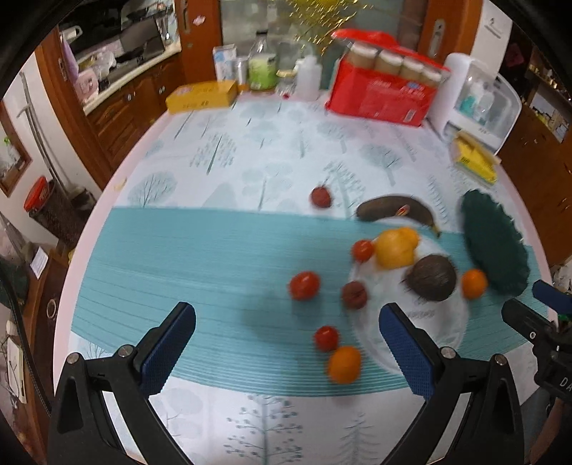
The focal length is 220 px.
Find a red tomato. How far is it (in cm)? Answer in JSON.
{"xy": [304, 284], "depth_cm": 22.5}
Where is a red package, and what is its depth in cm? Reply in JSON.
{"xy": [362, 92], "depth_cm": 38.6}
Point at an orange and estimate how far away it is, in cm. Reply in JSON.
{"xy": [344, 365], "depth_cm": 17.7}
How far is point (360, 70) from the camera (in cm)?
33.2
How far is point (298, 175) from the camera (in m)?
0.341
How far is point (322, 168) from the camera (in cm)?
35.2
